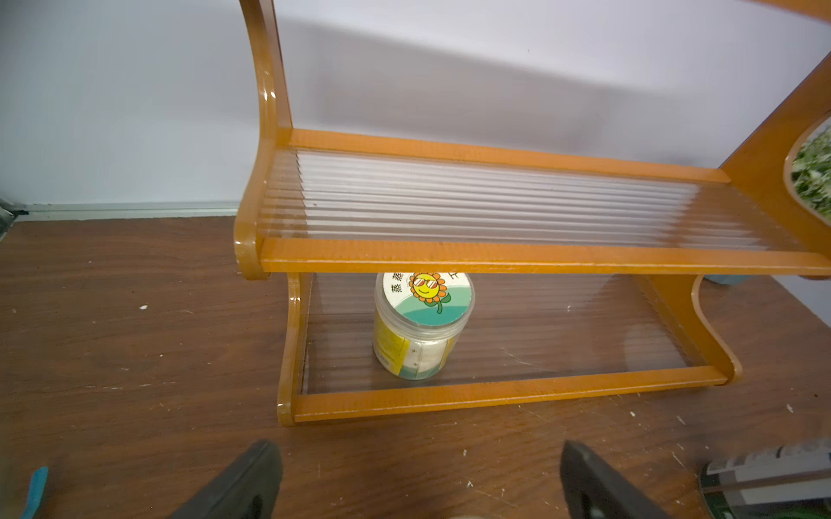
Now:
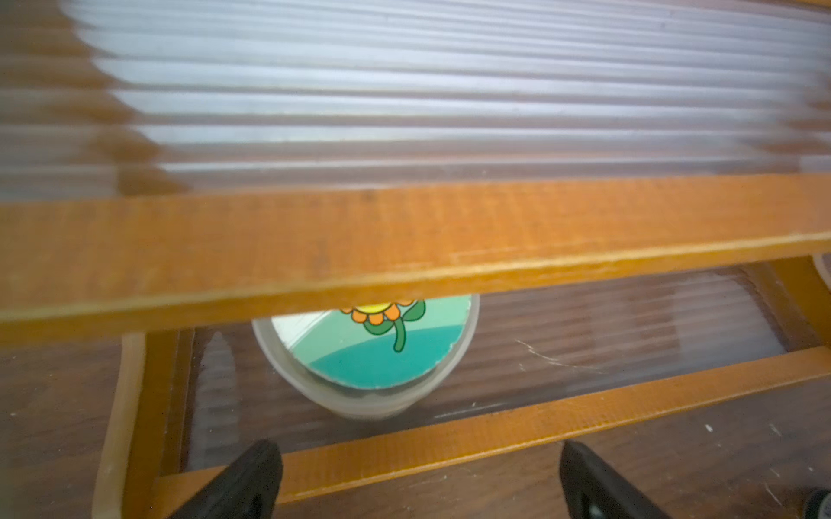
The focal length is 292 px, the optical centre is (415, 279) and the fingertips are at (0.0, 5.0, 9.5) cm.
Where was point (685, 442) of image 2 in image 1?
[616, 420]
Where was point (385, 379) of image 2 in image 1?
[433, 322]
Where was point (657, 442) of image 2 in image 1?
[596, 418]
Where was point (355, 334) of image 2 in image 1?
[420, 305]
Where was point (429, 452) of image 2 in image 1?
[447, 397]
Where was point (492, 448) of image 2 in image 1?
[485, 398]
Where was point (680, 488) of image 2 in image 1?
[611, 447]
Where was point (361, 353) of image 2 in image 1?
[423, 312]
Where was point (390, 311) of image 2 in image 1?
[435, 298]
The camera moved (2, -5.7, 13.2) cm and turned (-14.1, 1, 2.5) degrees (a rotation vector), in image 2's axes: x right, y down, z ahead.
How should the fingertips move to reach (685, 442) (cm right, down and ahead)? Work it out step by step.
Match in image 1: (616, 420)
Lens distortion: small
Without the rotation = (616, 420) rotated by (14.1, -1, -2.5) degrees = (597, 331)
Disparity in y = 331 − 442 = -111 px
Pixels from centre = 331 − 279 = 52 px
Depth = (focal length × move down − pixels from centre × move ahead) / disparity = (292 × (-5.7) − 52 × 13.2) / (-111) = (-1664.4 − 686.4) / (-111) = -2350.8 / (-111) = 21.2 cm
Right of the camera ≈ 19.7 cm
Down from the camera ≈ 11.0 cm
From the fingertips = (right, down, depth) − fingertips = (19.7, 11.0, 21.2) − (0.0, 5.0, 9.5) = (19.7, 6.0, 11.7) cm
Between the fingers? no
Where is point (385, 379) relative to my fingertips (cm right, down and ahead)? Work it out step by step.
Match in image 1: (433, 322)
Lens distortion: small
Without the rotation = (433, 322) rotated by (14.1, -1, -2.5) degrees = (428, 249)
Disparity in y = 249 − 379 = -130 px
Pixels from centre = 249 − 279 = -30 px
Depth = (focal length × move down − pixels from centre × move ahead) / disparity = (292 × (-5.7) − (-30) × 13.2) / (-130) = (-1664.4 − (-396)) / (-130) = -1268.4 / (-130) = 9.8 cm
Right of the camera ≈ -1.0 cm
Down from the camera ≈ 3.1 cm
From the fingertips = (right, down, depth) − fingertips = (-1.0, 3.1, 9.8) − (0.0, 5.0, 9.5) = (-1.0, -1.9, 0.3) cm
Between the fingers? maybe
